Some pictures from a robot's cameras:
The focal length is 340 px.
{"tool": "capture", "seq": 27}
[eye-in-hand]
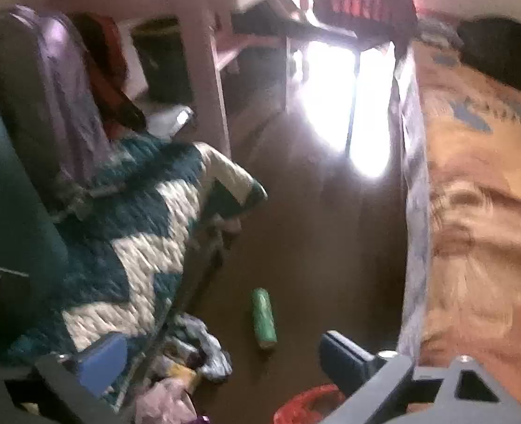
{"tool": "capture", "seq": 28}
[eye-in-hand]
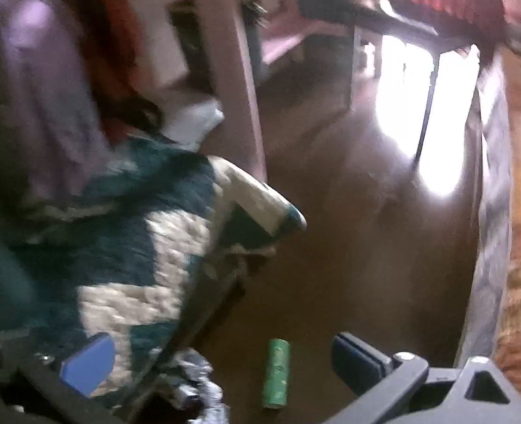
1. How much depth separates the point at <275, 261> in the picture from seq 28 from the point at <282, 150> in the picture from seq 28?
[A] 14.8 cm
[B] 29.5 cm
[B] 29.5 cm
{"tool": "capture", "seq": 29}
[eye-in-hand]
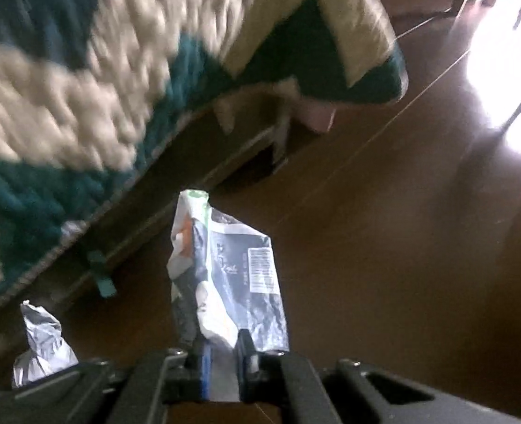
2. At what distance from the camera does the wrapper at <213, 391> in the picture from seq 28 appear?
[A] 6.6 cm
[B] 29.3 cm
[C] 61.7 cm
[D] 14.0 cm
[C] 61.7 cm
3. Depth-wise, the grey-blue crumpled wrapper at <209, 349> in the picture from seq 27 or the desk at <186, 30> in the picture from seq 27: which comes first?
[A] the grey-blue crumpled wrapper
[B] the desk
[B] the desk
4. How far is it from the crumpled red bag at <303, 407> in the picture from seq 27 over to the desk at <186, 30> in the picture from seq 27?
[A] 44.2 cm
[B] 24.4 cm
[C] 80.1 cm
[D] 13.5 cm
[C] 80.1 cm
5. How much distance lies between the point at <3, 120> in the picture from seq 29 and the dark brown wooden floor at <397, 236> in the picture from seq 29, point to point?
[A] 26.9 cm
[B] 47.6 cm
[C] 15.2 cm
[B] 47.6 cm
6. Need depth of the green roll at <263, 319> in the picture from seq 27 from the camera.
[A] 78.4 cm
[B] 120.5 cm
[A] 78.4 cm
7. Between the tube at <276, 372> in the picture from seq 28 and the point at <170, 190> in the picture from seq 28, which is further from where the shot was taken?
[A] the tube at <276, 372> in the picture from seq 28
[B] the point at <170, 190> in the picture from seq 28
[A] the tube at <276, 372> in the picture from seq 28
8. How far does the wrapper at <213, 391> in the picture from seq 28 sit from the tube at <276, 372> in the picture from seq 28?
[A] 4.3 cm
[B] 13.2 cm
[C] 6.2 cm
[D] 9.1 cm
[B] 13.2 cm
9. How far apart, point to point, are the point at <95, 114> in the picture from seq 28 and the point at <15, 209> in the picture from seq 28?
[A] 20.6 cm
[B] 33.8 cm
[A] 20.6 cm
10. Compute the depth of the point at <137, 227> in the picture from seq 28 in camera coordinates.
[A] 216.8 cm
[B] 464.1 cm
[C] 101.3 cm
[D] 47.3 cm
[D] 47.3 cm
